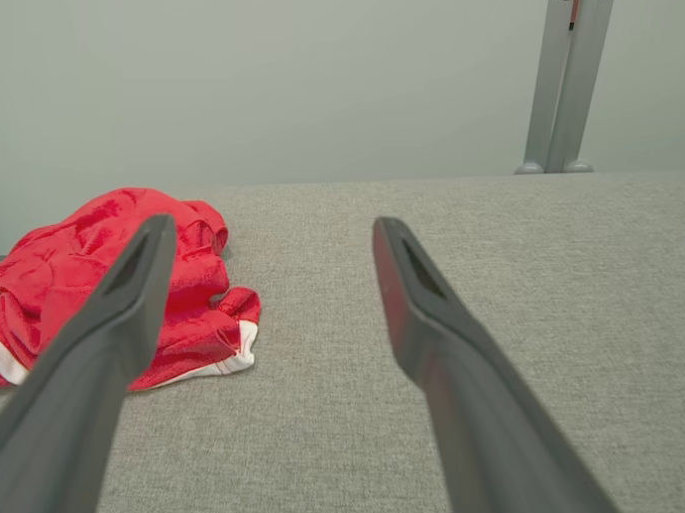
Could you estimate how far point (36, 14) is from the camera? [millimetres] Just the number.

602

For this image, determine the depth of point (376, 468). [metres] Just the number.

0.225

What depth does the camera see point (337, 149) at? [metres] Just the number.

0.738

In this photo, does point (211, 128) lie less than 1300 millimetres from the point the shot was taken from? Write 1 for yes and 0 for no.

1

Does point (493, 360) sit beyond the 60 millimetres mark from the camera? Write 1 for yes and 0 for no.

1

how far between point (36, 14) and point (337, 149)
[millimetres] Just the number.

480

